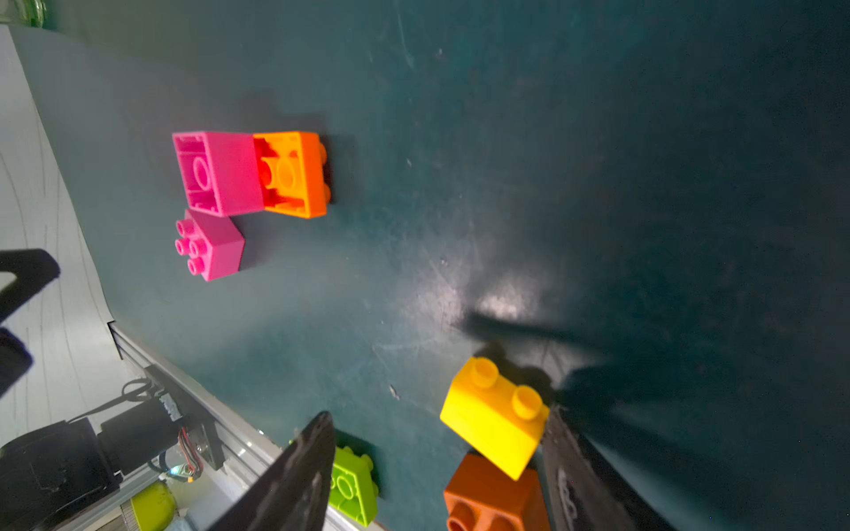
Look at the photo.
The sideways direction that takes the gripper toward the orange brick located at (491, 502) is right.
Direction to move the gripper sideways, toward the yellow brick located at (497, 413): right.
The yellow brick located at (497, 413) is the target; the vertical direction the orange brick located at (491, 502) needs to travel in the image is up.
